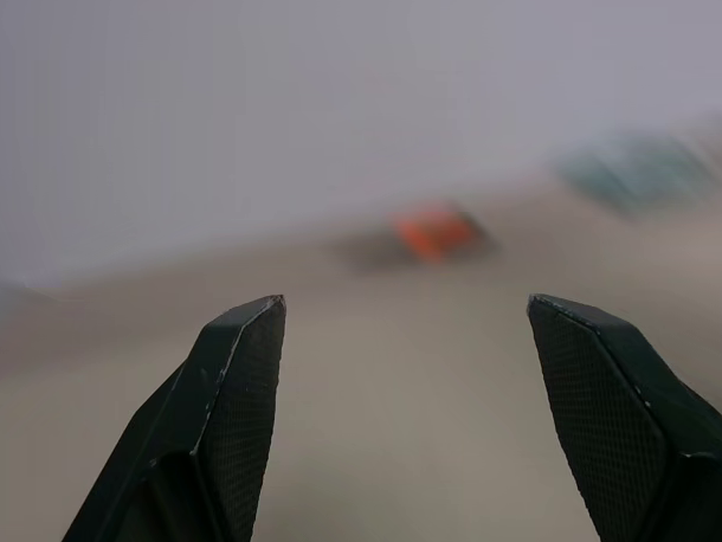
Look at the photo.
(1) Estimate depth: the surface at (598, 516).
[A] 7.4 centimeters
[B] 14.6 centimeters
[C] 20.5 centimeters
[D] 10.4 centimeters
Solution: [A] 7.4 centimeters
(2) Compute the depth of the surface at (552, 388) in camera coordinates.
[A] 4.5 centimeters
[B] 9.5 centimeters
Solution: [B] 9.5 centimeters
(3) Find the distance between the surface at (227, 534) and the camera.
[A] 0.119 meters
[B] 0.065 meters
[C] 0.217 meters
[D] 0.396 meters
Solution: [B] 0.065 meters
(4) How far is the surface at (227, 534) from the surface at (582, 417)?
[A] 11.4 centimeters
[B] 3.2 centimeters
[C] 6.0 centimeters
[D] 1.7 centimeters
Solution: [C] 6.0 centimeters
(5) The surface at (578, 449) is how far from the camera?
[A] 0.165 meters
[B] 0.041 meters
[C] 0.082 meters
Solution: [C] 0.082 meters
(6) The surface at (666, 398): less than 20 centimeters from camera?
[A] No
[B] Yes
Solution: [B] Yes
